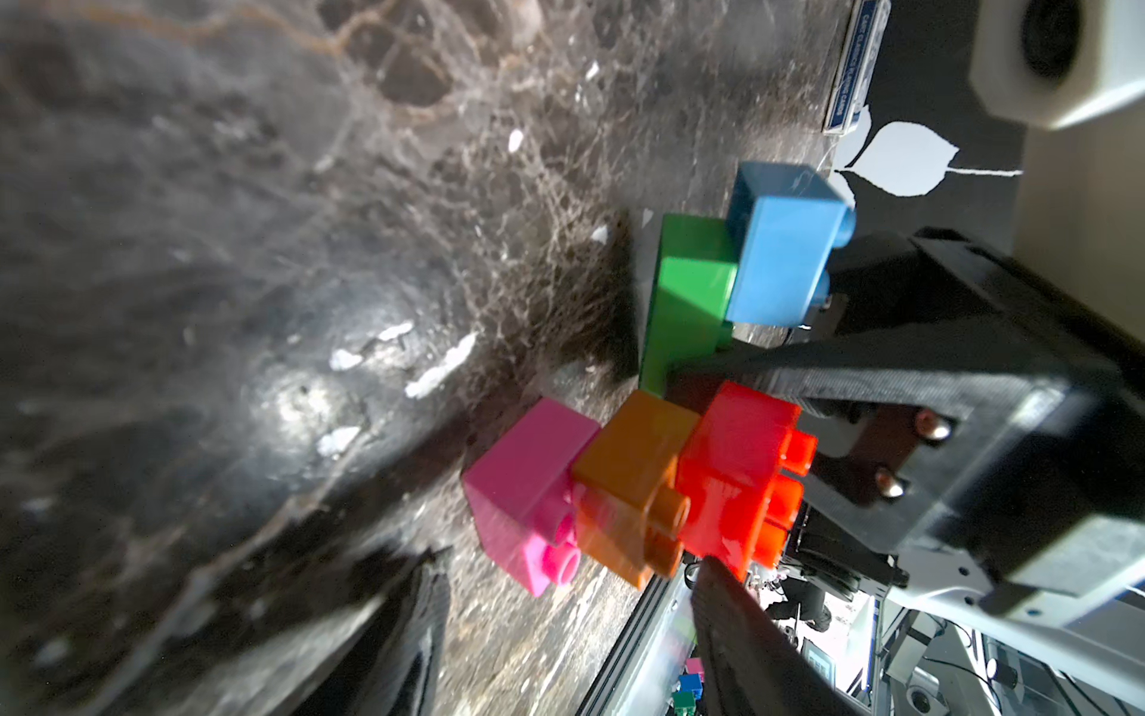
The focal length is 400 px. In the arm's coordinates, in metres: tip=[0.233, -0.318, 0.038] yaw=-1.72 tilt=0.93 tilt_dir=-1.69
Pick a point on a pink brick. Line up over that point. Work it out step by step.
Pink brick: at (527, 490)
Going straight down, the gripper lands at: (557, 570)
Error right in the image ~ -0.001 m
Error up in the image ~ 0.020 m
Image right, in the arm's axes = (cos(yaw), sin(yaw)) = (cos(-1.72), sin(-1.72)) = (-0.149, -0.989)
Image up, in the arm's axes = (-sin(yaw), cos(yaw)) = (0.989, -0.149)
Move = error right * image right + error up * image up = -0.001 * (-0.149, -0.989) + 0.020 * (0.989, -0.149) = (0.020, -0.002) m
Target = tip + move = (0.233, -0.318) + (0.020, -0.002) = (0.253, -0.320) m
Length of the move = sqrt(0.020**2 + (-0.002)**2) = 0.02010 m
Already lined up (within 0.02 m)? 0.02010 >= 0.02, so no
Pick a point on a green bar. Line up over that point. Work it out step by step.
Green bar: at (687, 298)
Going straight down, the gripper lands at: (557, 570)
Error right in the image ~ 0.053 m
Error up in the image ~ 0.050 m
Image right, in the arm's axes = (cos(yaw), sin(yaw)) = (cos(-1.72), sin(-1.72)) = (-0.149, -0.989)
Image up, in the arm's axes = (-sin(yaw), cos(yaw)) = (0.989, -0.149)
Move = error right * image right + error up * image up = 0.053 * (-0.149, -0.989) + 0.050 * (0.989, -0.149) = (0.042, -0.060) m
Target = tip + move = (0.233, -0.318) + (0.042, -0.060) = (0.275, -0.378) m
Length of the move = sqrt(0.042**2 + (-0.060)**2) = 0.073 m
Already lined up (within 0.02 m)? 0.073 >= 0.02, so no
